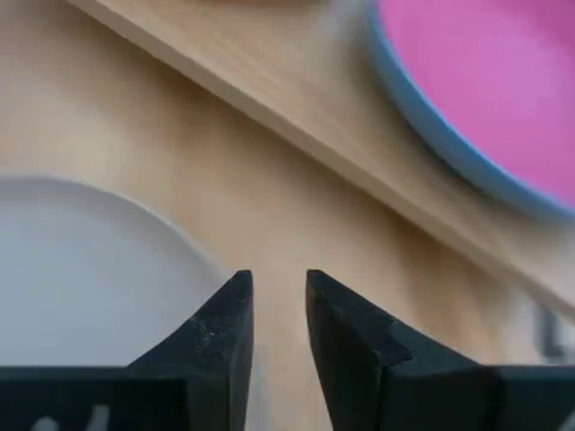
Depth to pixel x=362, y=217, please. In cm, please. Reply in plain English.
From the lens, pixel x=362, y=217 is about 22.9 cm away.
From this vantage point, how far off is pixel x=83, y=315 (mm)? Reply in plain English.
From the lens, pixel x=83, y=315 is about 152 mm away.
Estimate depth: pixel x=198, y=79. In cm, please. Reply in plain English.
Seen from the camera, pixel x=198, y=79 lies at a depth of 18.2 cm.
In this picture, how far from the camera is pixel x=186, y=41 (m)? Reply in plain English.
The camera is separated from pixel x=186, y=41 by 0.182 m.
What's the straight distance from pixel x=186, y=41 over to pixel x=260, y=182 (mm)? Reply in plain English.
The distance of pixel x=186, y=41 from pixel x=260, y=182 is about 80 mm.
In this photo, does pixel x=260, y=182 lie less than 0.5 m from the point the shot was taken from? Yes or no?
yes
